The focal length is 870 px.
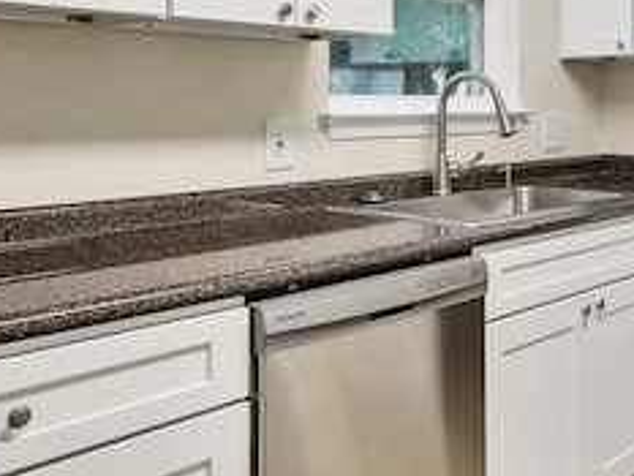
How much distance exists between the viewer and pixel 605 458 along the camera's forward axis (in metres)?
2.50

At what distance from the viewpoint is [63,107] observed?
2.08 metres

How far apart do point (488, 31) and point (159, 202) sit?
5.01 ft

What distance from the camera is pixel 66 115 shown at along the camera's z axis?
2082 mm

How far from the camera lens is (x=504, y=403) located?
217cm

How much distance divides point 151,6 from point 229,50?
1.57 feet

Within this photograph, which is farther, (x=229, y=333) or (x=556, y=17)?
(x=556, y=17)

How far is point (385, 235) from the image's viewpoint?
1.98 meters

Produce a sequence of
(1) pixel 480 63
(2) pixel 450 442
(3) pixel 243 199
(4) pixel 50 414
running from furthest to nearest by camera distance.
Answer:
1. (1) pixel 480 63
2. (3) pixel 243 199
3. (2) pixel 450 442
4. (4) pixel 50 414

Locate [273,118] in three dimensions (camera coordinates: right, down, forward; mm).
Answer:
(-109, -331, 2442)

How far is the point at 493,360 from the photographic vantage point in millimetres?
2111

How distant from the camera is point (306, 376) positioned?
1.71 metres

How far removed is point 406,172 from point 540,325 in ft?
2.50

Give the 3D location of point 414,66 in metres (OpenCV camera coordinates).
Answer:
(0.33, -0.58, 2.93)

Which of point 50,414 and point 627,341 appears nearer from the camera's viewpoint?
point 50,414

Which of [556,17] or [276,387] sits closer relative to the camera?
[276,387]

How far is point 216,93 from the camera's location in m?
2.32

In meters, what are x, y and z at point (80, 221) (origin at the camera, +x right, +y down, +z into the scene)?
(-0.50, -0.05, 2.10)

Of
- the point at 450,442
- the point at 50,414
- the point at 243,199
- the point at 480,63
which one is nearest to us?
the point at 50,414

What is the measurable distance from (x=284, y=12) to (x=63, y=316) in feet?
3.12

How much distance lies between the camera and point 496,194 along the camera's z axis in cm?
289

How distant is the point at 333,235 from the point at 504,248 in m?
0.42

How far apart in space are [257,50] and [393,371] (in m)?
0.99
